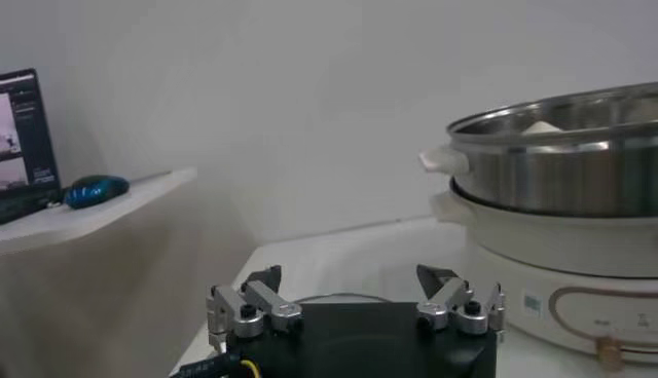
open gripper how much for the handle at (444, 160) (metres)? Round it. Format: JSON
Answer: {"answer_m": 0.05}
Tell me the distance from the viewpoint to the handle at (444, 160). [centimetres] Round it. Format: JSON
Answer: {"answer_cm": 38}
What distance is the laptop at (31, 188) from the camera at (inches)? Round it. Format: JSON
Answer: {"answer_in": 26}
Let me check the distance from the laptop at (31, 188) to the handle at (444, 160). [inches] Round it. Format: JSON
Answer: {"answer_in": 31}
